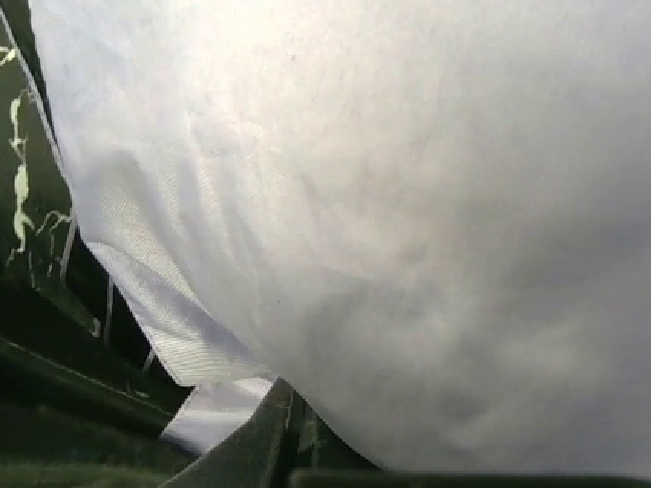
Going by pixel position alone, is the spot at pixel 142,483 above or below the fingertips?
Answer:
In the frame, the spot at pixel 142,483 is below the fingertips.
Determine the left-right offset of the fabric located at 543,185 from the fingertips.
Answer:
Should be 3.9 centimeters to the right.
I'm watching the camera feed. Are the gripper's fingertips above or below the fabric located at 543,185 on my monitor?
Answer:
The gripper's fingertips appear below the fabric located at 543,185 in the photo.
